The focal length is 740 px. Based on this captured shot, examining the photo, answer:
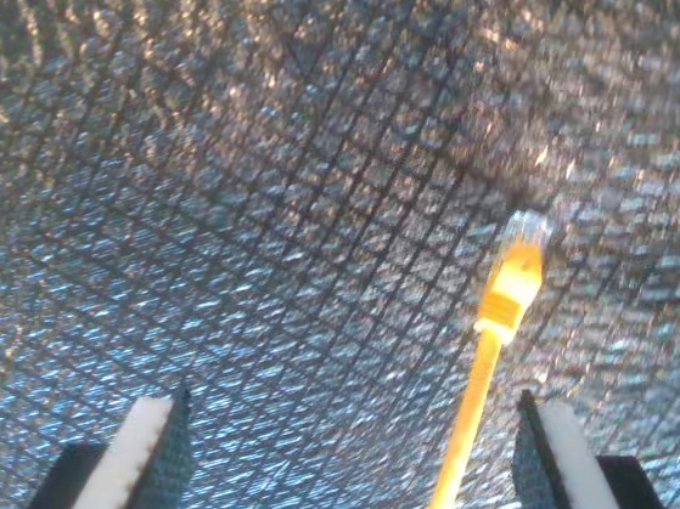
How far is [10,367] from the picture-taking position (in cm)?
24.7

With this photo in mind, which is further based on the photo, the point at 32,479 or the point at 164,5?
the point at 32,479

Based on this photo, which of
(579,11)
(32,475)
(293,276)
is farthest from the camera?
(32,475)

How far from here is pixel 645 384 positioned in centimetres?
22.5

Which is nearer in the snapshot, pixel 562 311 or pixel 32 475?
pixel 562 311

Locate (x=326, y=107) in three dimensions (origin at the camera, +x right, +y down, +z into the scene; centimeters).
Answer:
(-0.4, -4.4, 21.9)

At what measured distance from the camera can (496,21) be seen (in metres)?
0.209

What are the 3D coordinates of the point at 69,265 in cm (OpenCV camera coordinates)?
(-8.5, 0.3, 23.8)

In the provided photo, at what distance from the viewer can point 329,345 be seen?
235 millimetres

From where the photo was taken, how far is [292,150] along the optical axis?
0.732ft

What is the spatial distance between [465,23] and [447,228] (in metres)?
0.060

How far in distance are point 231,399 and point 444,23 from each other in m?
0.134

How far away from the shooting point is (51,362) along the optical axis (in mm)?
245

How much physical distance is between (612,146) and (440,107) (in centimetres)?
5.1

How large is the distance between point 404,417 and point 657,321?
0.082 metres

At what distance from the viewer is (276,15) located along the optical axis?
215 mm

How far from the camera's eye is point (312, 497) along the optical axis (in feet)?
0.801
